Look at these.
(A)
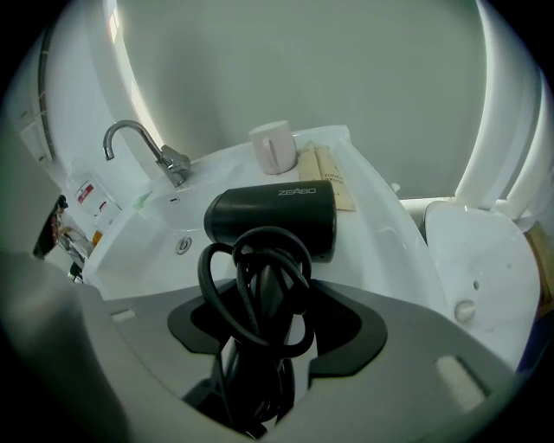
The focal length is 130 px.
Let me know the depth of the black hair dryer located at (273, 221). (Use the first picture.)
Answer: 11.1 centimetres.
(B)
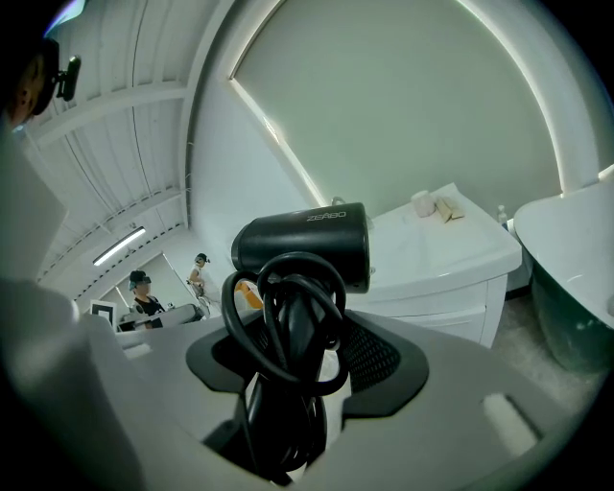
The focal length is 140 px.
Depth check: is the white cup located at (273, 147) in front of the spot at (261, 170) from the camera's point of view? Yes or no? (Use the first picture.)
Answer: Yes.
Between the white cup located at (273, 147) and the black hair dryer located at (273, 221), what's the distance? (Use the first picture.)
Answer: 17.6 centimetres.
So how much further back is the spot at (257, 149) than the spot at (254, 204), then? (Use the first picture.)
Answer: 12.6 centimetres.
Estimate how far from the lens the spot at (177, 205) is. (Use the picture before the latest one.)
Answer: 35.1 centimetres.
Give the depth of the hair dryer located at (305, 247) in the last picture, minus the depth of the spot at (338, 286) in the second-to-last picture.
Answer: 3.1 centimetres.
